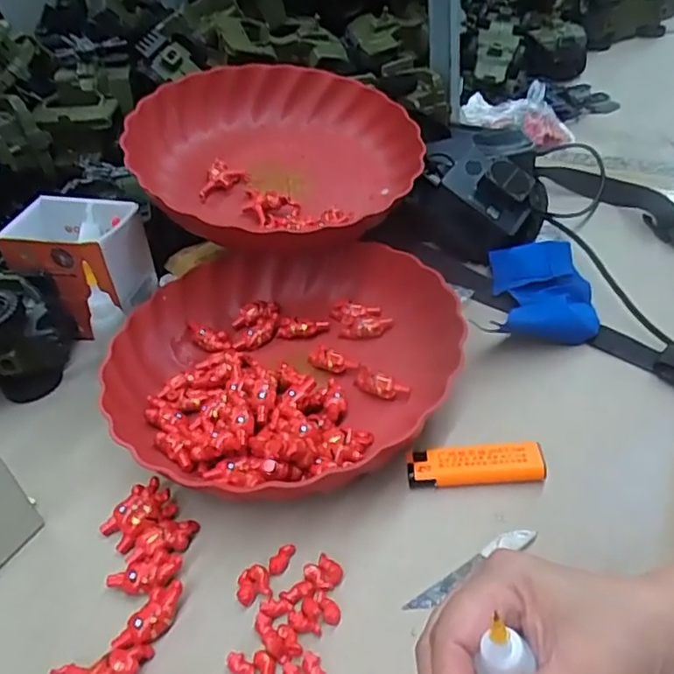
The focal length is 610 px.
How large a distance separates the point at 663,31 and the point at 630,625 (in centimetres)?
117.8

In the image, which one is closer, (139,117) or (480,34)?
(139,117)

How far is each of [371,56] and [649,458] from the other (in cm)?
69.8

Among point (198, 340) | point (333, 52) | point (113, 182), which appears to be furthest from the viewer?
point (333, 52)

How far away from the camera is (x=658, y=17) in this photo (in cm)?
107.7

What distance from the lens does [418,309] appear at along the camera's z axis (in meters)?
0.46

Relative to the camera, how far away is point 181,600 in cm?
33.4

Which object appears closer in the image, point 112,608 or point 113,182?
point 112,608

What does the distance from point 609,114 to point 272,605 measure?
31.52 inches

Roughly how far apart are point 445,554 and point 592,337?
209 mm

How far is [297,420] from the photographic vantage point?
38.8cm

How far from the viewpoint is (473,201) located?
0.52m

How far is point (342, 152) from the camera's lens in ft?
1.91

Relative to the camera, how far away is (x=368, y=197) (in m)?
0.54

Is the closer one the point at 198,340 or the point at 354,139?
the point at 198,340

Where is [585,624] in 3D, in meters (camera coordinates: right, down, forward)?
(0.099, 0.115, 0.245)

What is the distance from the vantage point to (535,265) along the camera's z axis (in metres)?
0.51

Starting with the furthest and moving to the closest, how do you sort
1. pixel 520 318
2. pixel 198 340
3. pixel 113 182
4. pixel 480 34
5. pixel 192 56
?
pixel 480 34 → pixel 192 56 → pixel 113 182 → pixel 198 340 → pixel 520 318

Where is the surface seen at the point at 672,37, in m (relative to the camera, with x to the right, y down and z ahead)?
(0.599, -0.535, 1.094)

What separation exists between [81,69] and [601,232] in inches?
22.67

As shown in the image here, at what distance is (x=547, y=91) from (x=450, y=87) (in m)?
0.13

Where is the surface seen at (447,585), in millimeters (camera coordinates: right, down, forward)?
(59, 131, 325)

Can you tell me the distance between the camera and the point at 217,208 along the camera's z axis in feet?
1.73
